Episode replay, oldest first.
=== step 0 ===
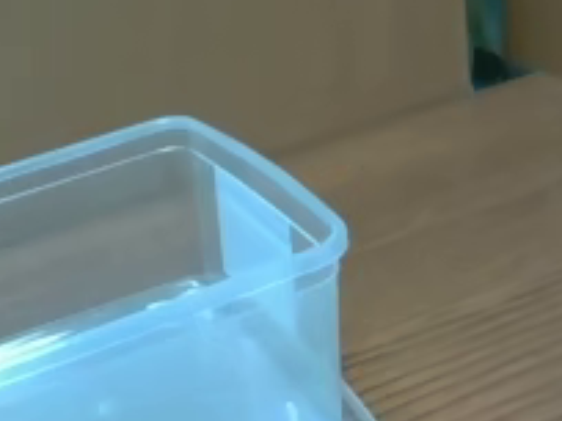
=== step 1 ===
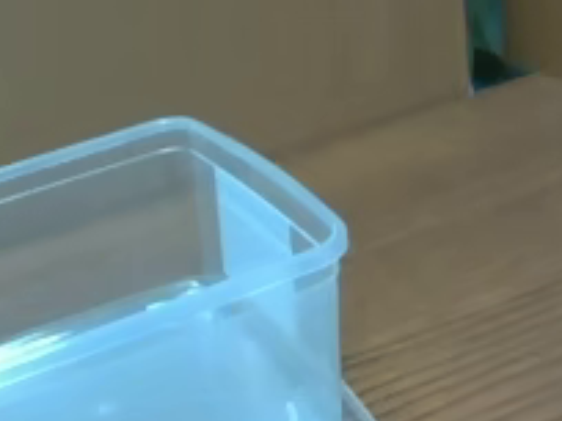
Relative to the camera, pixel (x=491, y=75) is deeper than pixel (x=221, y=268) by 30.3 cm.
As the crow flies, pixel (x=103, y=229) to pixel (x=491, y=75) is 41.9 cm.
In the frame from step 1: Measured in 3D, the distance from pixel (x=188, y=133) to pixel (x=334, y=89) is 26.4 cm.
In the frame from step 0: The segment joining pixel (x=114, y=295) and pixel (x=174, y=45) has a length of 21.5 cm.
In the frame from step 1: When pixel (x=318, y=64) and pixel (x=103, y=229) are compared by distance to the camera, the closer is pixel (x=103, y=229).
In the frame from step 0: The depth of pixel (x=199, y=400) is 33.5 cm.
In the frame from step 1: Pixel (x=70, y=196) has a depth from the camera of 46.9 cm.
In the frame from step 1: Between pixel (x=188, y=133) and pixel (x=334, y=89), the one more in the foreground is pixel (x=188, y=133).
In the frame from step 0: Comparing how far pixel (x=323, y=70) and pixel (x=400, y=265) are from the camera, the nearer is pixel (x=400, y=265).
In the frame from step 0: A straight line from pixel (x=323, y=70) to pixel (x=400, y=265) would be 22.5 cm long.
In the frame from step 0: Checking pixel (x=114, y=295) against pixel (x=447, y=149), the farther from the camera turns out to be pixel (x=447, y=149).
